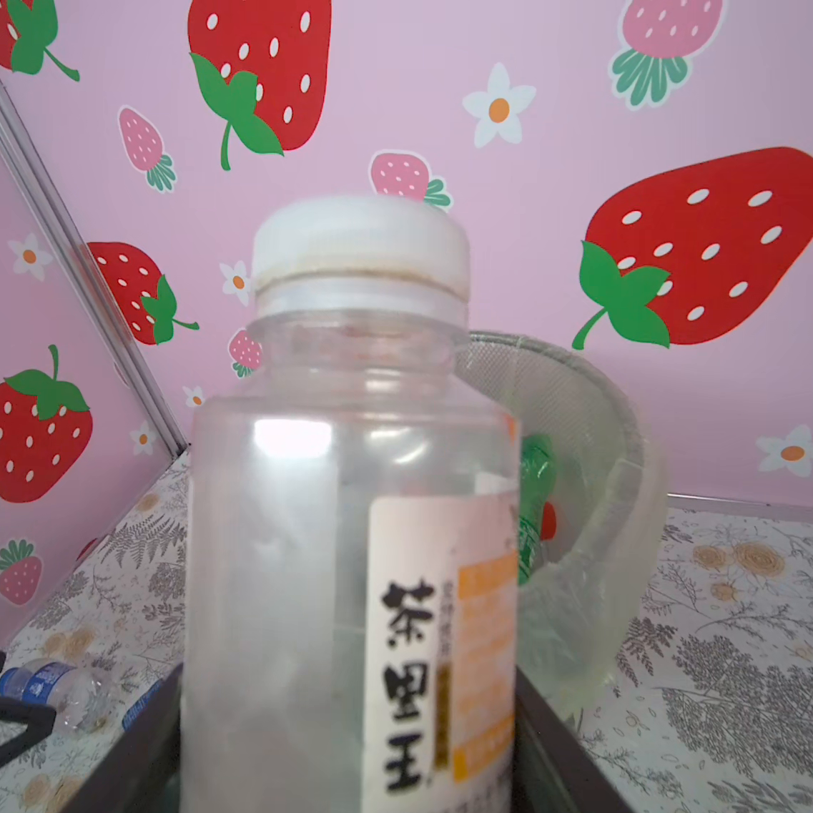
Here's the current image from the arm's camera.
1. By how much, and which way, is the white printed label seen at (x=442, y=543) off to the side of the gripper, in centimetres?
1.3 centimetres to the right
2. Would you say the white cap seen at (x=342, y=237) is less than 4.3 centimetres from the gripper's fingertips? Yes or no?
no
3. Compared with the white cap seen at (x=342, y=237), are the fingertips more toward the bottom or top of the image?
bottom
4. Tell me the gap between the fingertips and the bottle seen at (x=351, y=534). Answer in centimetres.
5.0 centimetres
